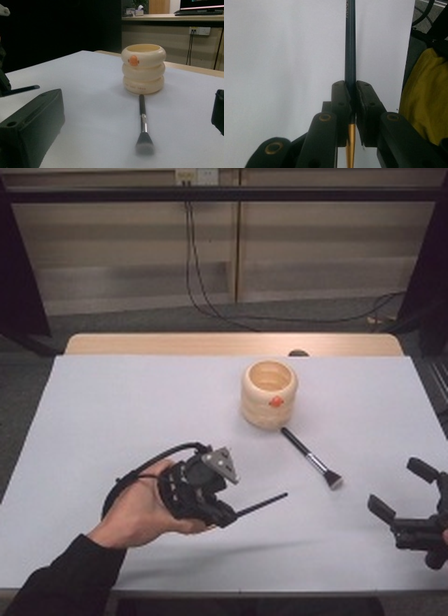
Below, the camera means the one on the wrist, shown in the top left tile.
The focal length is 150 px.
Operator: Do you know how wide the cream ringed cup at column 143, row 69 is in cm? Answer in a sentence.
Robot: The cream ringed cup at column 143, row 69 has a width of 9.7 centimeters.
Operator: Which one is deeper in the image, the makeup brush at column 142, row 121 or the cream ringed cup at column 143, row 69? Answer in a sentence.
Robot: Measured from the camera, the farther of the cream ringed cup at column 143, row 69 and the makeup brush at column 142, row 121 is the cream ringed cup.
